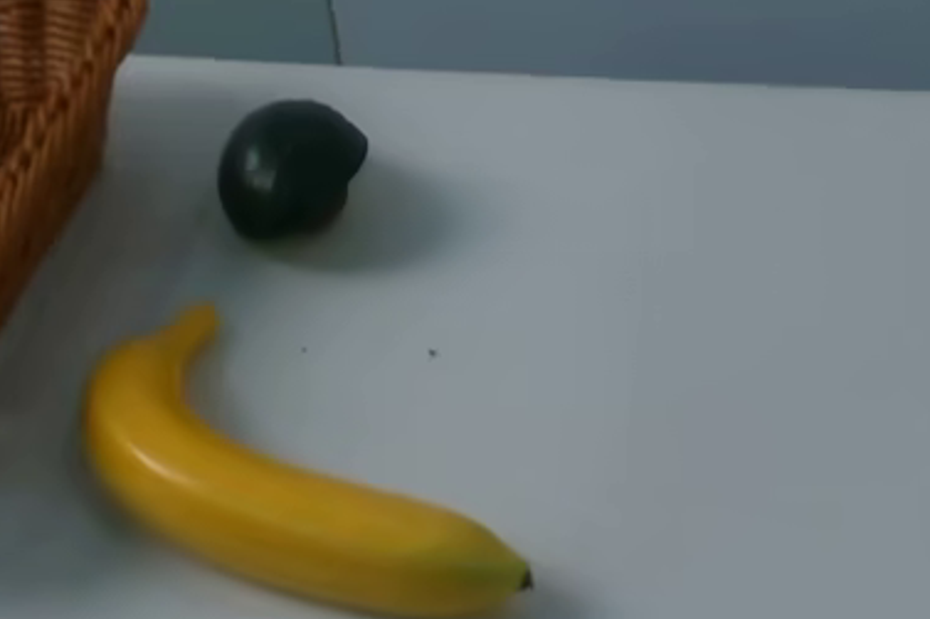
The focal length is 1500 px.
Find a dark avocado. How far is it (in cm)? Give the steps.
Pixel: (289, 168)
Opposite edges: (251, 241), (320, 104)
Apparent size = √((320 - 251)² + (241 - 104)²) = 153 px
Actual size ≈ 6.0 cm
Depth = focal length · actual size / apparent size = 1500 · 6.0 / 153 = 58.8 cm
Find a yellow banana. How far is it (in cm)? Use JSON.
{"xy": [279, 496], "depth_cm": 45.4}
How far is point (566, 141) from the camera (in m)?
0.62
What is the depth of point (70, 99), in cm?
57.0
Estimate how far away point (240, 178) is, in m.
0.58
